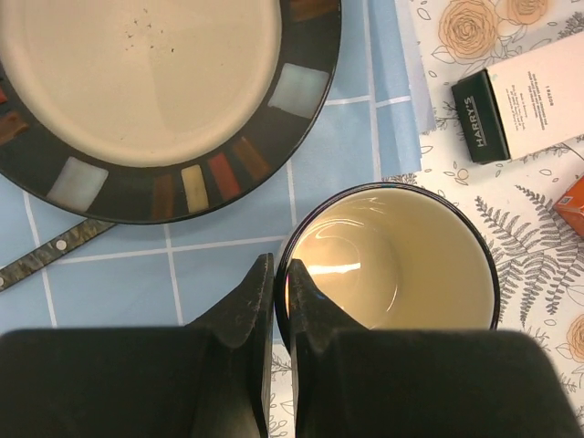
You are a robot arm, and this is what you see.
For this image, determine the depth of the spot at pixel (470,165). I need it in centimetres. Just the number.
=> 23.8
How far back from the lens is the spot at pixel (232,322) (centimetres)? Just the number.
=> 8.1
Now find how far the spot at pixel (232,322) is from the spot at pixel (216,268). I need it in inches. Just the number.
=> 6.3
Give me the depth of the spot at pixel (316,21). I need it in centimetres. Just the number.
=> 19.6
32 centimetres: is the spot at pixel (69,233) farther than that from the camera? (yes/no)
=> no
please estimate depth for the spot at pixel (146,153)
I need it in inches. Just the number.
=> 8.3
